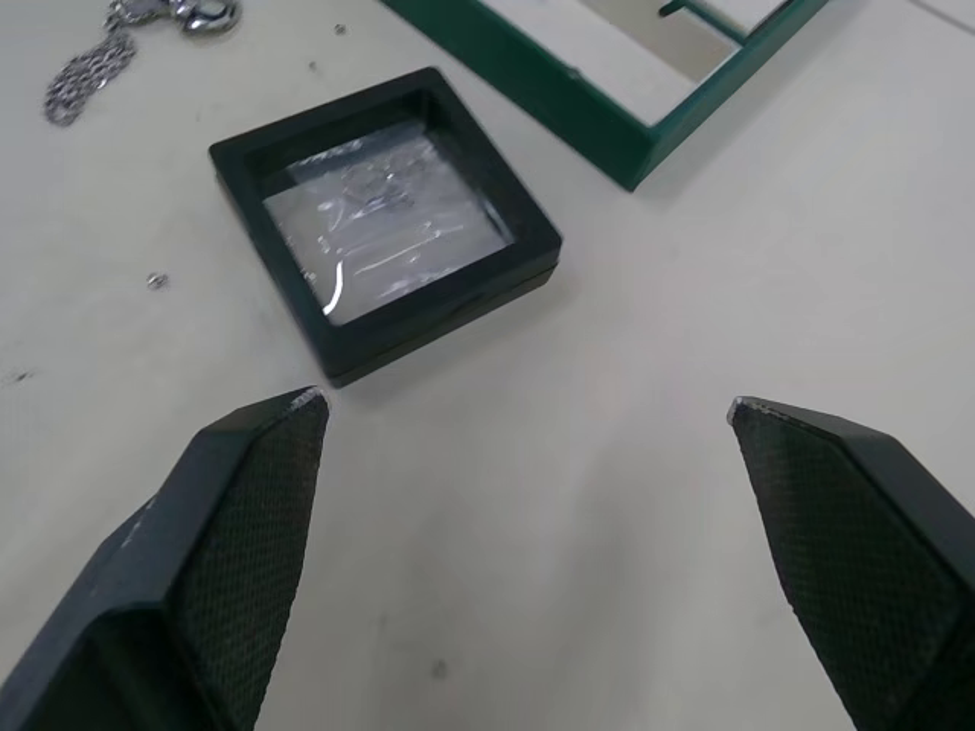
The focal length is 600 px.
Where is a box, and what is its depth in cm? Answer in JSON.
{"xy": [393, 229], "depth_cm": 15.8}
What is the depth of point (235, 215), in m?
0.160
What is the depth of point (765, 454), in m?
0.091
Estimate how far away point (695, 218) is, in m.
0.177
